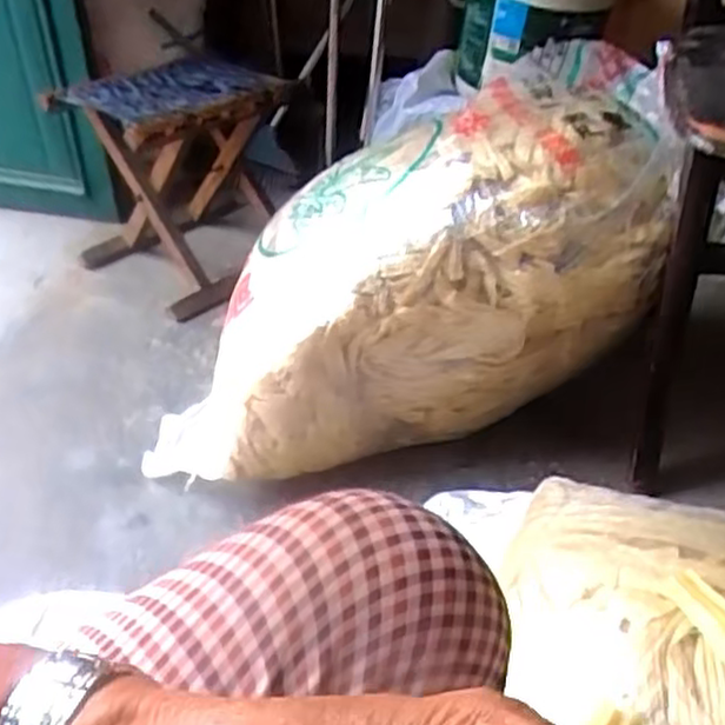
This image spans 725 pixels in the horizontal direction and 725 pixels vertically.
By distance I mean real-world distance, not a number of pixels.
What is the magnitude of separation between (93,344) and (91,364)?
0.060m

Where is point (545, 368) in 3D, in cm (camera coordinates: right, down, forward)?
(19.6, 0.7, 91.2)

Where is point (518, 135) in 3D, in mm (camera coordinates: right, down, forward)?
(161, -233, 879)

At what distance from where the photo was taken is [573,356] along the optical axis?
908 mm

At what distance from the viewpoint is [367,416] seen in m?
0.927

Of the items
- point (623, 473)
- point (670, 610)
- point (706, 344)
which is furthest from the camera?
point (706, 344)

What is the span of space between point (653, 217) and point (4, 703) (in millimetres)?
775

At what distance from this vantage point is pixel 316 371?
89.7cm

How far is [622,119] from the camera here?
88.6 cm

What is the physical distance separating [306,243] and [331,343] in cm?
14.1

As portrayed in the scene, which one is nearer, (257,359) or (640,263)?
(640,263)

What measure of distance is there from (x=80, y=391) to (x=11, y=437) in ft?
0.360

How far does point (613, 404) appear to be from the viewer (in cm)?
93.7

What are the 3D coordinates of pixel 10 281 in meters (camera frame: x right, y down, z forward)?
(-0.589, -0.135, 1.441)

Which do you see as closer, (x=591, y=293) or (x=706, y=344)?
(x=591, y=293)

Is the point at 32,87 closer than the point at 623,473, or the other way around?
the point at 623,473

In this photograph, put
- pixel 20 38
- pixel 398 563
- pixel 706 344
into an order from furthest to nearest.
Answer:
pixel 20 38 > pixel 706 344 > pixel 398 563

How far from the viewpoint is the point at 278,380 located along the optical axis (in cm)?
88.8

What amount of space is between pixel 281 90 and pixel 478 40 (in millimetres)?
445

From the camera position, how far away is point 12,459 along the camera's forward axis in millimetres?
1050

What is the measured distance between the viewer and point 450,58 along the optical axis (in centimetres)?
168.3

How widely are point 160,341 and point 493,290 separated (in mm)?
593

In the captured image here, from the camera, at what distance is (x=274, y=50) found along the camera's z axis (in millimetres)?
2083
